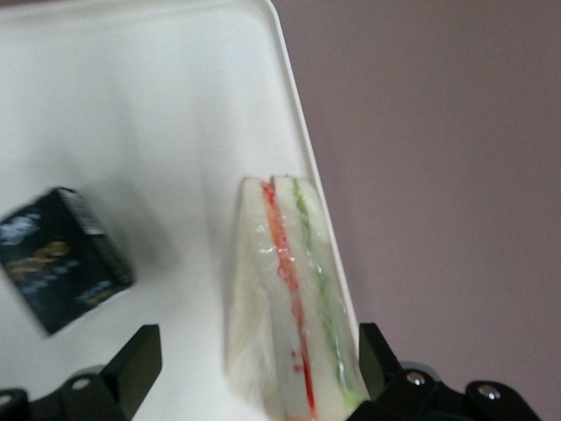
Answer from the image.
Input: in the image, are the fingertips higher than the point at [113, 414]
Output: Yes.
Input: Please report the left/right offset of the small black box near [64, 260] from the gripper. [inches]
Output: The left-right offset of the small black box near [64, 260] with respect to the end effector is 4.8in left.
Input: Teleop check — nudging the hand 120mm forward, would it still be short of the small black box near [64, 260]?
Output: No.
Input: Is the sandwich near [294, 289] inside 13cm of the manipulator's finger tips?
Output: Yes.
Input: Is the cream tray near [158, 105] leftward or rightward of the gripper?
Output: Horizontally, the cream tray near [158, 105] is offset from the gripper to the left.
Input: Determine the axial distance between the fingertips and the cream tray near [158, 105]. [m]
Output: In the pointing direction, the distance still to close between the jaws and the cream tray near [158, 105] is 0.102m.
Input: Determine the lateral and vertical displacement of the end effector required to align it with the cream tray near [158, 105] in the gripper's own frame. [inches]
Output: The alignment correction needed for the cream tray near [158, 105] in the tool frame is 3.2in left and 4.6in up.
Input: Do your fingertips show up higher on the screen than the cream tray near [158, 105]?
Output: No.
